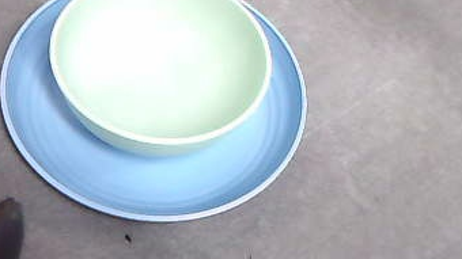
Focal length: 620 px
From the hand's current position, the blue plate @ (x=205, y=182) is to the left.
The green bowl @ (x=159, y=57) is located 0.332 m from the end effector's fingertips.
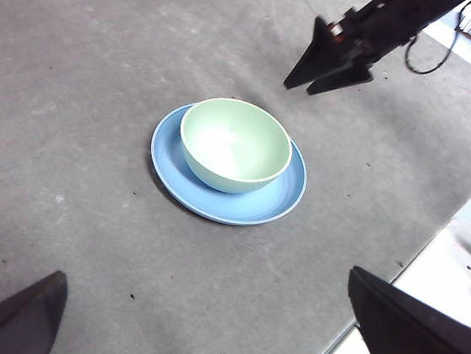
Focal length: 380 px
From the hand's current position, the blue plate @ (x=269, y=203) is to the right.
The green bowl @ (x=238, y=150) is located 0.403 m from the end effector's fingertips.
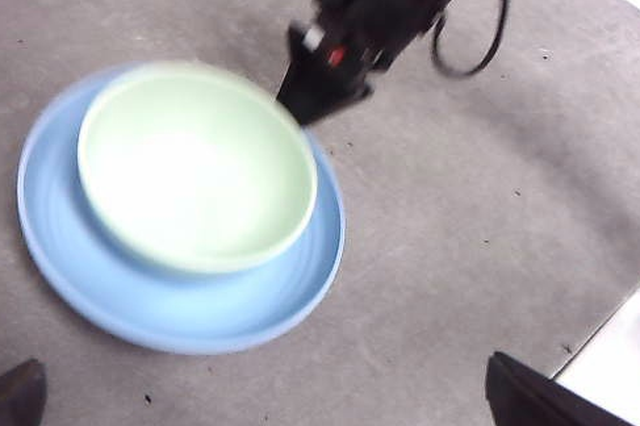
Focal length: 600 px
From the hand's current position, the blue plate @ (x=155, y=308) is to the left.
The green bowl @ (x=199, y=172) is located 0.311 m from the end effector's fingertips.
